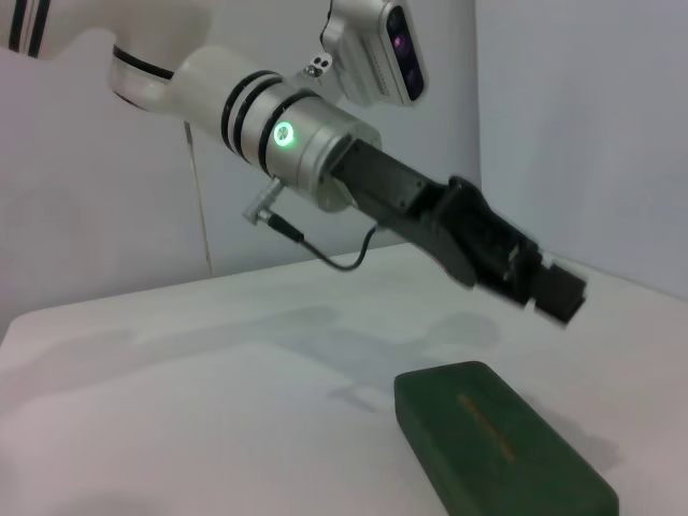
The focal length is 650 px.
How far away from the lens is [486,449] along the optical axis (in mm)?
355

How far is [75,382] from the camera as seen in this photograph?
0.528 m

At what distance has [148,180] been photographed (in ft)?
2.364

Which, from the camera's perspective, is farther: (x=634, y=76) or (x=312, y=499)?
(x=634, y=76)

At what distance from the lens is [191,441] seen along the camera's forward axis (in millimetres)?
435

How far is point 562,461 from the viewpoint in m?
0.340

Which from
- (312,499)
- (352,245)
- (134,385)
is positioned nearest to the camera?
(312,499)

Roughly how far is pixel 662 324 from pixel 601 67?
0.243 metres

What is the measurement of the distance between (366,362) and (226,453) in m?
0.149

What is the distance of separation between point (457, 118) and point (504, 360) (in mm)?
405

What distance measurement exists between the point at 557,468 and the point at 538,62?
19.10 inches

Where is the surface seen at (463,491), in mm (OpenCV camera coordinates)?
(56, 116, 328)

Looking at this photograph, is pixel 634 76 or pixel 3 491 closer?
pixel 3 491

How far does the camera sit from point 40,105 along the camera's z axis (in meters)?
0.661

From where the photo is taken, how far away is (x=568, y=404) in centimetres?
45.2

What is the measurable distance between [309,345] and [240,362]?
62 millimetres

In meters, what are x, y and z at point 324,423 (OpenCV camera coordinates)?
(-0.018, 0.112, 0.447)

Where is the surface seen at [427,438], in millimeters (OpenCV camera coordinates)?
(44, 102, 374)

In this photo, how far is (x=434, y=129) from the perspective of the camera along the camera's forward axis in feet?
2.701

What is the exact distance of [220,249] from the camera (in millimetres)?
775

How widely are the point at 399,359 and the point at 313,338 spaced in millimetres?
89

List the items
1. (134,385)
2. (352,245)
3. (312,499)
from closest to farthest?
(312,499) → (134,385) → (352,245)

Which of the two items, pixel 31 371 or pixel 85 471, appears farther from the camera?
pixel 31 371
